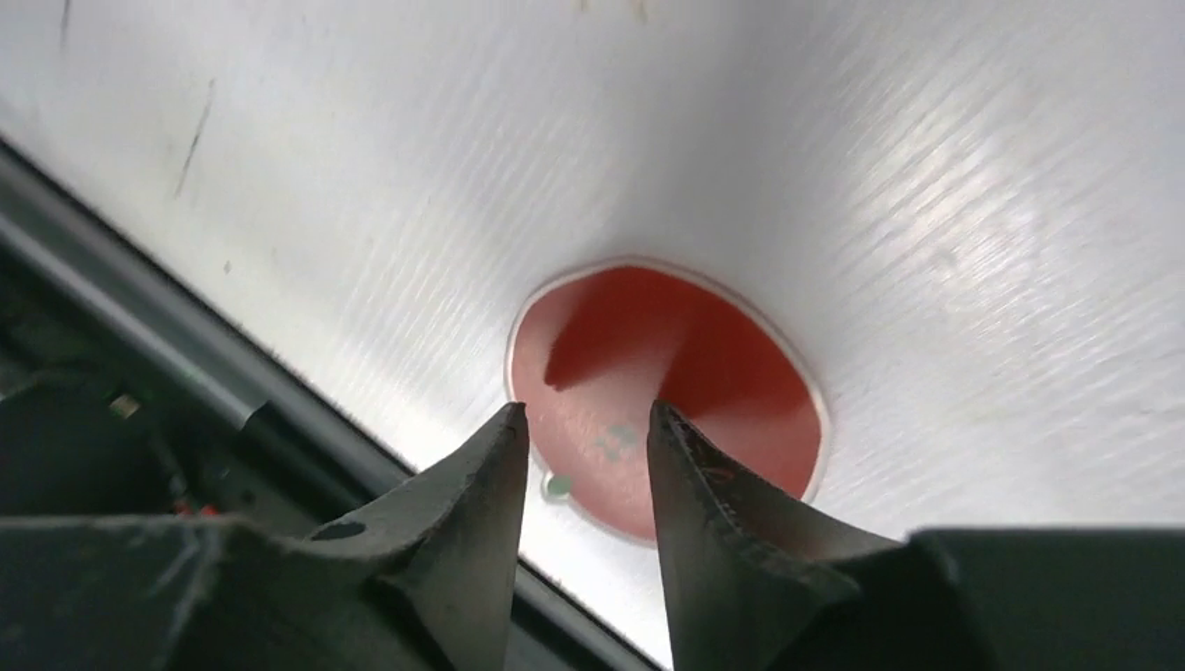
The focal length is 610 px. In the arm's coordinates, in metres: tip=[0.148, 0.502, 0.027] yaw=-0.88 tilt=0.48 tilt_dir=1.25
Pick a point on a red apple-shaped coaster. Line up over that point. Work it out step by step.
Red apple-shaped coaster: pixel (630, 336)
Going straight down, the gripper lands at: (599, 391)
Gap right in the image ≈ 0.008 m
Gap up in the image ≈ 0.018 m
Image right, in the arm's axes = (cos(yaw), sin(yaw)) = (cos(-0.88), sin(-0.88)) = (0.637, -0.771)
Image up, in the arm's axes = (-sin(yaw), cos(yaw)) = (0.771, 0.637)
Move = gap right × image right + gap up × image up = 0.008 × (0.637, -0.771) + 0.018 × (0.771, 0.637) = (0.019, 0.005) m
Goal = tip + move = (0.148, 0.502) + (0.019, 0.005) = (0.167, 0.507) m
Distance to move = √(0.019² + 0.005²) = 0.01965 m
Lined up before moving (within 0.02 m)? 0.01965 < 0.02, so yes
